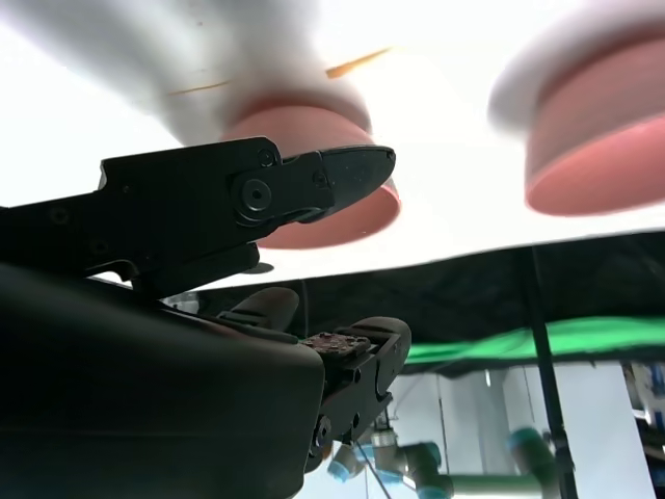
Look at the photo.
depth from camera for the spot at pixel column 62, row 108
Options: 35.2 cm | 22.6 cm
22.6 cm

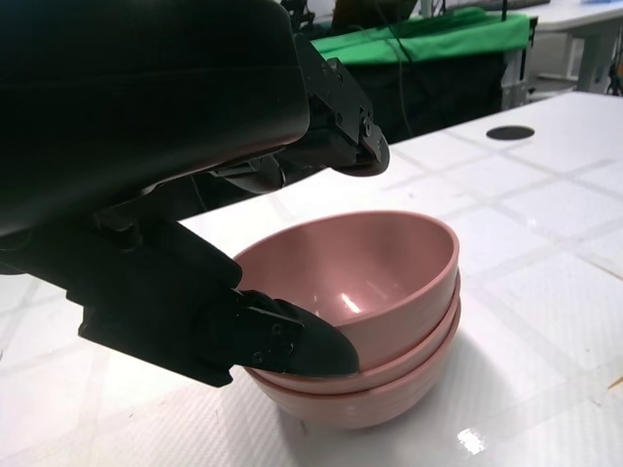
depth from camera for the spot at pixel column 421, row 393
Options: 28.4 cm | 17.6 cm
17.6 cm

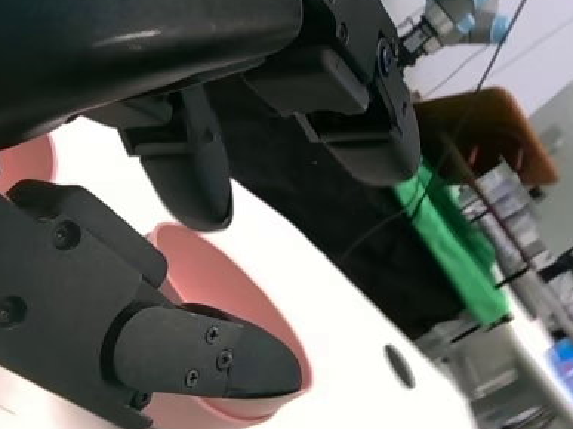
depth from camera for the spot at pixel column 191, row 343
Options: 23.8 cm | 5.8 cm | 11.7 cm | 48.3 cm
11.7 cm

